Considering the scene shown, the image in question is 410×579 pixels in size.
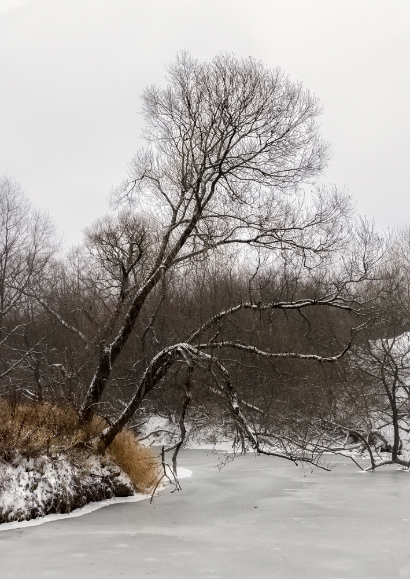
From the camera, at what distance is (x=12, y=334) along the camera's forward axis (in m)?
23.1

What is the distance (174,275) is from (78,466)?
581cm

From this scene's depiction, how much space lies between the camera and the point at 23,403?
50.0 feet

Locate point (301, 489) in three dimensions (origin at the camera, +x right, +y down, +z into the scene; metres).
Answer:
(2.84, 5.88, 15.98)

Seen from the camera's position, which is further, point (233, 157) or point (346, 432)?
point (346, 432)

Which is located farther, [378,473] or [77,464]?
[378,473]

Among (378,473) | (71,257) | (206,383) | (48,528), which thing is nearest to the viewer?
(48,528)

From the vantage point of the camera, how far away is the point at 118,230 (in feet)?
79.4

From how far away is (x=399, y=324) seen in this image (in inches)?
812

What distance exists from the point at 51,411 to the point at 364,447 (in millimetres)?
14311

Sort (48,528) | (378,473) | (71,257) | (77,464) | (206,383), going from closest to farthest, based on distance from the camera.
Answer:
(48,528), (77,464), (206,383), (378,473), (71,257)

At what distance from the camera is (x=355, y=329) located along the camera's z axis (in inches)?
482

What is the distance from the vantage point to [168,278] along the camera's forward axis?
15.3m

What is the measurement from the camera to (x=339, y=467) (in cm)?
2033

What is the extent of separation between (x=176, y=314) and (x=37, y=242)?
393 inches

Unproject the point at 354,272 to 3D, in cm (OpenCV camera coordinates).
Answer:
(522, -58, 1900)

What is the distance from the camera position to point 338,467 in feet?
66.9

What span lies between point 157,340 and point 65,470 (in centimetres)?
607

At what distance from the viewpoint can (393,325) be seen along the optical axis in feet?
64.2

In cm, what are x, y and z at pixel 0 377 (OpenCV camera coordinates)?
(-713, 306, 1898)

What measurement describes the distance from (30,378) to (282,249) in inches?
483

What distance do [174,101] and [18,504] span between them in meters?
10.1

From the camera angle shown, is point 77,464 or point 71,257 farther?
point 71,257
